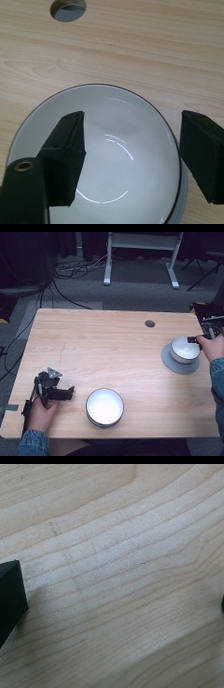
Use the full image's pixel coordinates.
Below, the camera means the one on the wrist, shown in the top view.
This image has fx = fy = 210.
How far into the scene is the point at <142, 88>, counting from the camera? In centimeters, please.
23cm
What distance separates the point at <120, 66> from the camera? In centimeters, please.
24cm
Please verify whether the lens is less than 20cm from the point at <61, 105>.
Yes
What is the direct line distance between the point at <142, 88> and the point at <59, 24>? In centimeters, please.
14cm
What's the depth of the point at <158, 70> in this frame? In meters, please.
0.24m
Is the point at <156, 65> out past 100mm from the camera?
Yes
